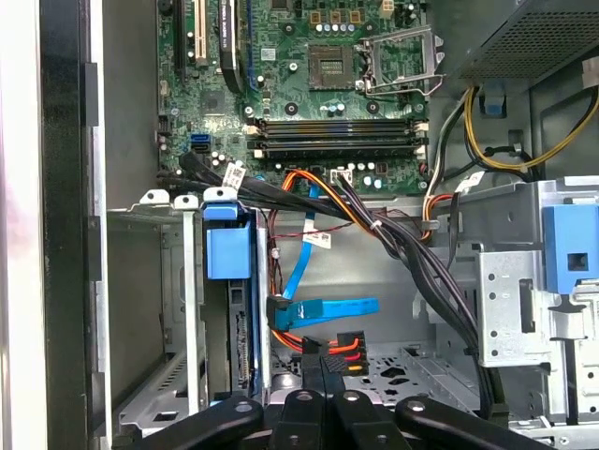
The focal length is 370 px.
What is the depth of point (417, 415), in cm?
10.4
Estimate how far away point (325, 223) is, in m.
0.32
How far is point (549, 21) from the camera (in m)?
0.24
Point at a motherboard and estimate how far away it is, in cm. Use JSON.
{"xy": [275, 86], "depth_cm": 34.2}
